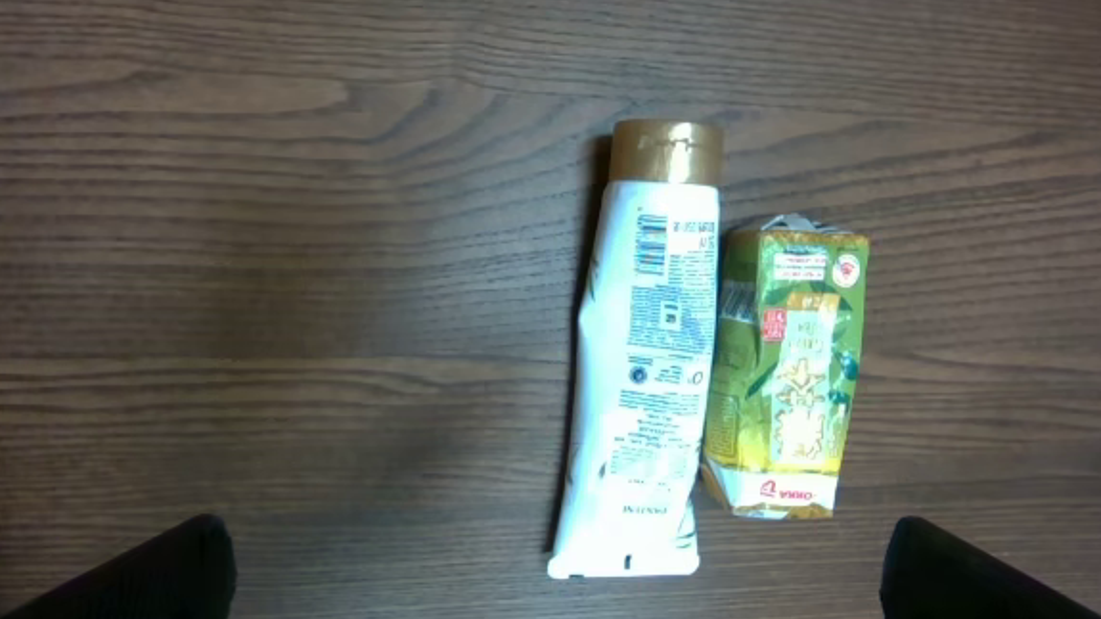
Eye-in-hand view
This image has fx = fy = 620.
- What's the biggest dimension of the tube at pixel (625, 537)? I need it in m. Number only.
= 0.204
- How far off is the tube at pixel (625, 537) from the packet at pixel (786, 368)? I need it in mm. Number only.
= 105
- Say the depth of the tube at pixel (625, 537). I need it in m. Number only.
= 0.287
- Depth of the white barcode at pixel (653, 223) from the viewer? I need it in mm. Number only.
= 258
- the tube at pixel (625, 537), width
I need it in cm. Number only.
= 5.8
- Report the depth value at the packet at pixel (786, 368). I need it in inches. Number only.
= 10.3
